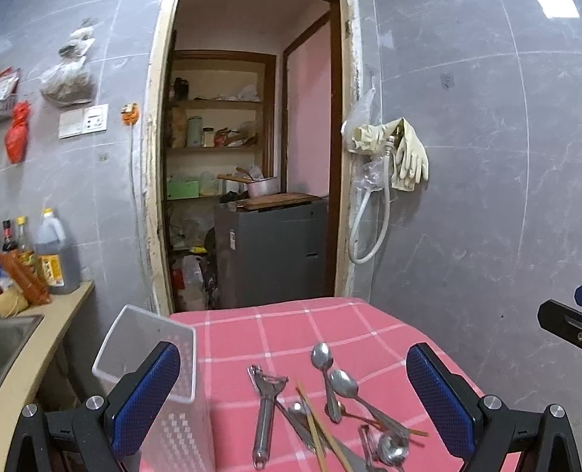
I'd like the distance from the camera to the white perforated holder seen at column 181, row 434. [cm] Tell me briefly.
The white perforated holder seen at column 181, row 434 is at a depth of 17.1 cm.
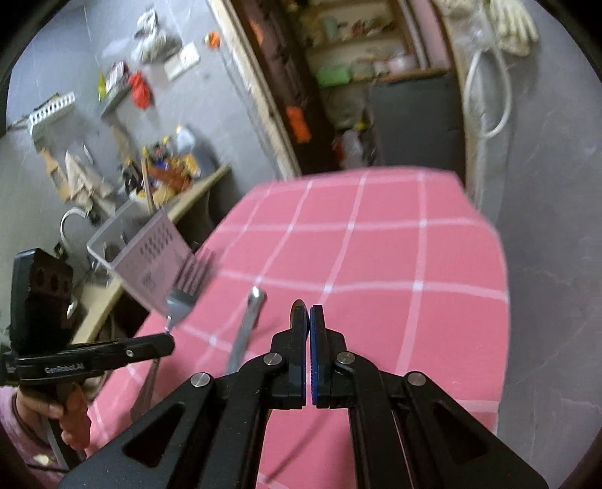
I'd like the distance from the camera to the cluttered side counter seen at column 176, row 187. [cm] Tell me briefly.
The cluttered side counter seen at column 176, row 187 is at a depth of 79.2 cm.
